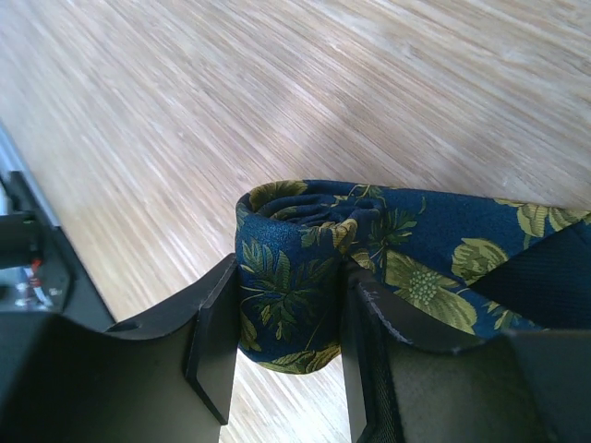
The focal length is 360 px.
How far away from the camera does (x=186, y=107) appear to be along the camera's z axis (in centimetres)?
25.3

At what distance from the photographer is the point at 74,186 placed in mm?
375

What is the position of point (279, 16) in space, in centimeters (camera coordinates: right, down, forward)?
(-1.0, -11.3, 19.8)

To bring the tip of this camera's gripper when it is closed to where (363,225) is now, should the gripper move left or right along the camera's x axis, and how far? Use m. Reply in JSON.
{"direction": "right", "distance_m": 0.028}

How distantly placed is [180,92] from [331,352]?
21.0 cm

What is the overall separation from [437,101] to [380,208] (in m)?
0.05

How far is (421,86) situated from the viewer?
0.511 ft

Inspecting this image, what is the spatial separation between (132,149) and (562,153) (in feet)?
0.95

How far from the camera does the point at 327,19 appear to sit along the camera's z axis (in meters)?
0.18

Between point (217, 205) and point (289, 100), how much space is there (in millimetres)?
86

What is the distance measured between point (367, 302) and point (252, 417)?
0.19 meters

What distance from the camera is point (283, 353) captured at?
0.401 feet

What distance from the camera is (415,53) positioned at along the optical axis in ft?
0.51

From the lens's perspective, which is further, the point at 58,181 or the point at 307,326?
the point at 58,181

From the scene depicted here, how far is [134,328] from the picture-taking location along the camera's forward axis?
7.4 centimetres

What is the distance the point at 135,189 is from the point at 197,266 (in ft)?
0.32

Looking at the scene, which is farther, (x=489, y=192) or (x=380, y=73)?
(x=380, y=73)

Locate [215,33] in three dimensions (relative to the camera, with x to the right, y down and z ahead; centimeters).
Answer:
(-5.2, -11.9, 22.9)

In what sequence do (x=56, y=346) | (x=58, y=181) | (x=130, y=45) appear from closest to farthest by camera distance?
(x=56, y=346)
(x=130, y=45)
(x=58, y=181)

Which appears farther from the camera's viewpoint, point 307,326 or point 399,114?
point 399,114

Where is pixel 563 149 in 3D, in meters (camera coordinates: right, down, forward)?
(0.096, -0.026, 0.128)

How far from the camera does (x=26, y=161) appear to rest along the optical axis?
45.4cm

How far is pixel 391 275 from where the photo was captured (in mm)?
158

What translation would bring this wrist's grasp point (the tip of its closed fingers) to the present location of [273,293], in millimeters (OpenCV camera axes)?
(-5, 6, -33)

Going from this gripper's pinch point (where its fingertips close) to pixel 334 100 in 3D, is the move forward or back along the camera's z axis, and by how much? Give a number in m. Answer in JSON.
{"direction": "forward", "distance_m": 0.033}

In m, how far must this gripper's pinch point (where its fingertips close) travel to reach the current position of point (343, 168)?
0.06

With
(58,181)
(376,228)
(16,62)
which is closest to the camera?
(376,228)
